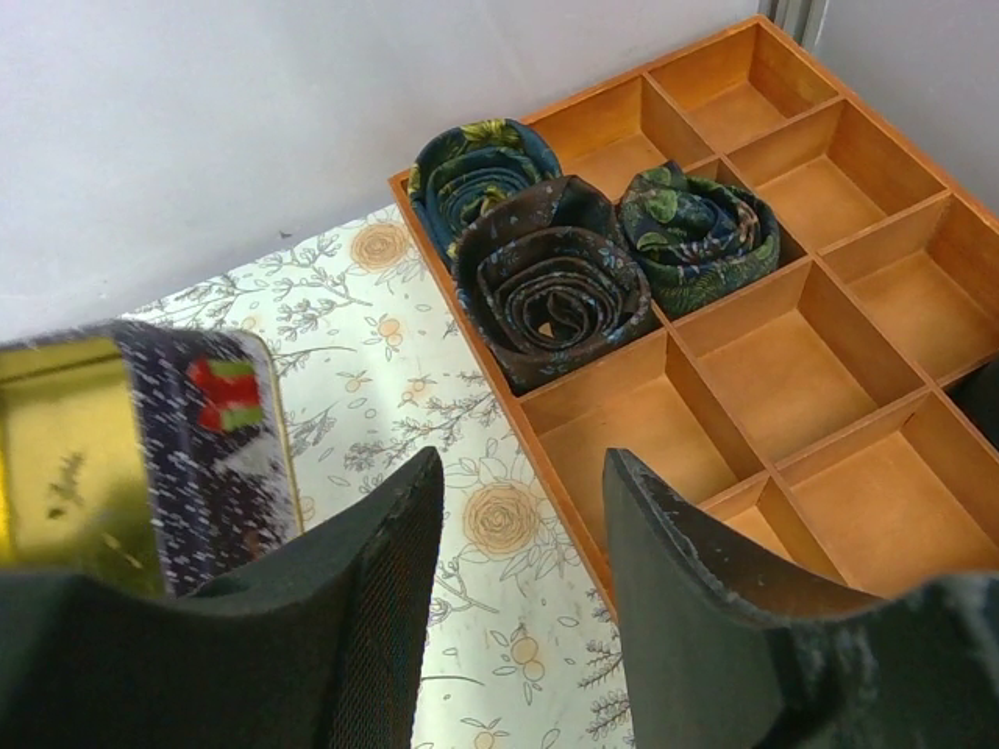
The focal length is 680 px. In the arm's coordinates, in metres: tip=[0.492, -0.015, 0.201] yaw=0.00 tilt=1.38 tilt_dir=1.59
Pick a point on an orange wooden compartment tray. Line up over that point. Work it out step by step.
Orange wooden compartment tray: at (845, 468)
Spot straight below the gripper: (583, 619)
Error right in the image ≈ 0.132 m
Error up in the image ≈ 0.066 m
Image right, in the arm's axes = (cos(yaw), sin(yaw)) = (cos(0.00), sin(0.00)) = (1.000, 0.000)
Image up, in the arm's axes = (-sin(yaw), cos(yaw)) = (0.000, 1.000)
Move = error right * image right + error up * image up = 0.132 * (1.000, 0.000) + 0.066 * (0.000, 1.000) = (0.132, 0.066) m
New position = tip + move = (0.492, -0.015) + (0.132, 0.066) = (0.624, 0.051) m
Length of the move = sqrt(0.132^2 + 0.066^2) = 0.148 m
Already lined up (within 0.02 m)? 0.148 >= 0.02, so no
